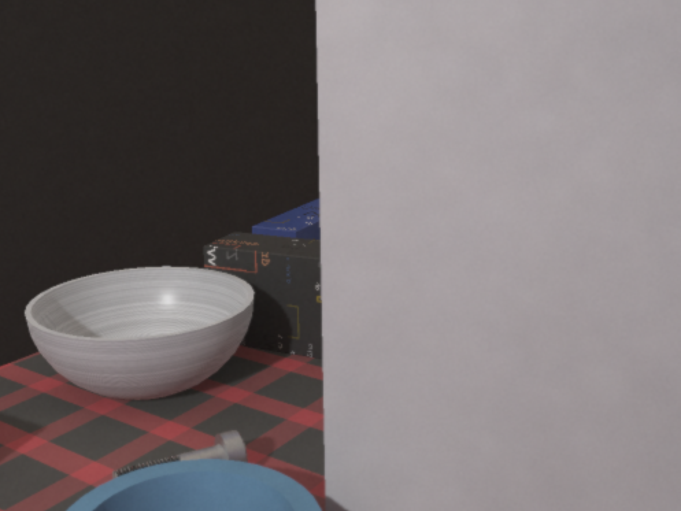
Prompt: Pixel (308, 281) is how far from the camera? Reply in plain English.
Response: Around 479 mm.

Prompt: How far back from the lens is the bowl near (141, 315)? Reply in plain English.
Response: The bowl near (141, 315) sits about 504 mm away.

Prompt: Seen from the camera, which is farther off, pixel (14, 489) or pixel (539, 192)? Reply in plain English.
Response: That would be pixel (14, 489).

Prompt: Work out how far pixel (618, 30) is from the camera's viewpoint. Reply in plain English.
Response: The camera is 258 mm from pixel (618, 30).

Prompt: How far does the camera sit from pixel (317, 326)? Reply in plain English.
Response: I'd estimate 485 mm.

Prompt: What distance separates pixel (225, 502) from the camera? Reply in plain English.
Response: 326 mm or so.

